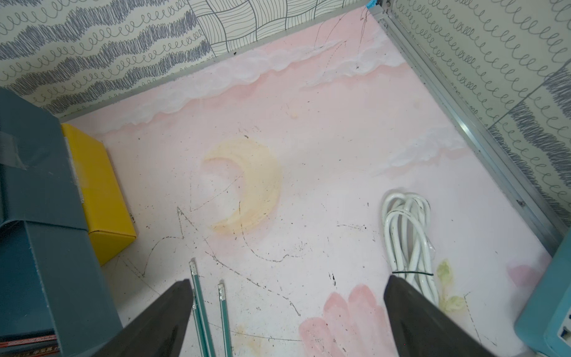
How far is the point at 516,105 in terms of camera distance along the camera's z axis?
29.7 centimetres

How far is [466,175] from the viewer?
11.35 inches

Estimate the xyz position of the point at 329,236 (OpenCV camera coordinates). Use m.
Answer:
(0.061, 0.073, 0.290)

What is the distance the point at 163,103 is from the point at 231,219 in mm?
278

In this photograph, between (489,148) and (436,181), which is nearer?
(436,181)

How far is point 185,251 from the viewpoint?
0.31m

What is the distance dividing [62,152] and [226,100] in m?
0.25

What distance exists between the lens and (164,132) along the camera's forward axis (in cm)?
39.4

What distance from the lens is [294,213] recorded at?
307 millimetres

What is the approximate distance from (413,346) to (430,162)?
0.28 metres

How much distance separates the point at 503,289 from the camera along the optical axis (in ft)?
0.80

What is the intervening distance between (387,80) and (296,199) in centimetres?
25.1

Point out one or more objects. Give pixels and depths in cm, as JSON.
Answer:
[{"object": "teal pencils", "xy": [224, 318], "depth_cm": 27.1}]

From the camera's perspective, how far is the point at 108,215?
0.973ft

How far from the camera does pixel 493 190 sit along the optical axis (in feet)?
0.91

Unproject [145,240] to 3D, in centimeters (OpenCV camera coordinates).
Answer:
(-21.7, 9.0, 32.8)

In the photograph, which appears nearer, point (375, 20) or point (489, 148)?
point (489, 148)

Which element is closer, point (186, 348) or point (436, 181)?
point (186, 348)
